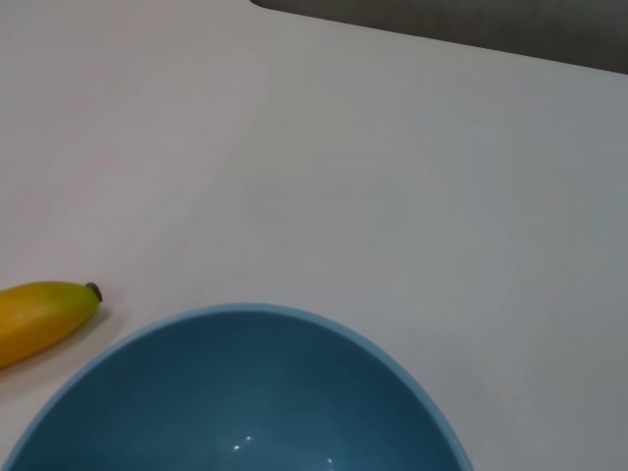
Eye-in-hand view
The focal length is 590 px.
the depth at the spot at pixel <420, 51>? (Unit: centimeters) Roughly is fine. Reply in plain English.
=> From the viewpoint of this photo, the spot at pixel <420, 51> is 49 cm away.
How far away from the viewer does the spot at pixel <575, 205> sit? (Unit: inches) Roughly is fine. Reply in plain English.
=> Measured from the camera, the spot at pixel <575, 205> is 15 in away.
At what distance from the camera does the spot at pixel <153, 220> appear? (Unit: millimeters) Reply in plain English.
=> The spot at pixel <153, 220> has a depth from the camera of 395 mm.
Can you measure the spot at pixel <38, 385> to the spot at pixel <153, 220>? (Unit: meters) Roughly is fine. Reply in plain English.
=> The straight-line distance between the spot at pixel <38, 385> and the spot at pixel <153, 220> is 0.12 m.
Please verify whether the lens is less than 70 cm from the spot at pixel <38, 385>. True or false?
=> True.
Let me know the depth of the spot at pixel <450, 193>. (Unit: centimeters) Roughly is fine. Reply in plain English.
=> The distance from the camera to the spot at pixel <450, 193> is 38 cm.
